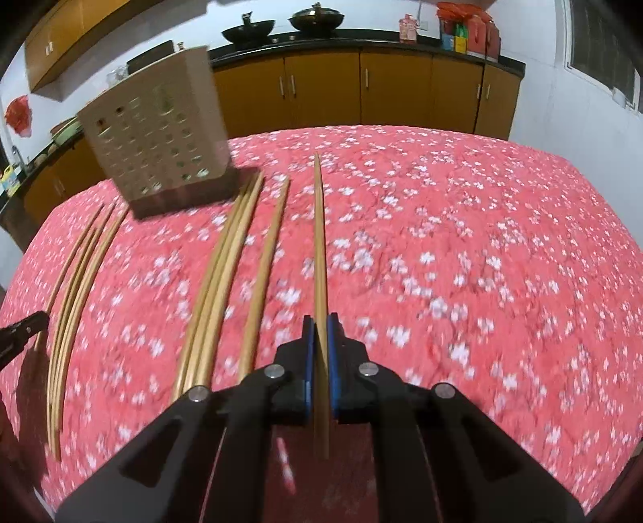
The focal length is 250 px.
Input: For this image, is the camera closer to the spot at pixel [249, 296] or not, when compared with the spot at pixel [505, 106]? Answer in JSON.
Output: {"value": true}
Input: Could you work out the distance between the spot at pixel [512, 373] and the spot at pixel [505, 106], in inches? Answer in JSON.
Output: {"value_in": 73}
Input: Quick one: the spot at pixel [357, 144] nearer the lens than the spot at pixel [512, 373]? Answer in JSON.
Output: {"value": false}
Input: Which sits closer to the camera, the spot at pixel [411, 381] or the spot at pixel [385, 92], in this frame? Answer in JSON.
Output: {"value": "spot at pixel [411, 381]"}
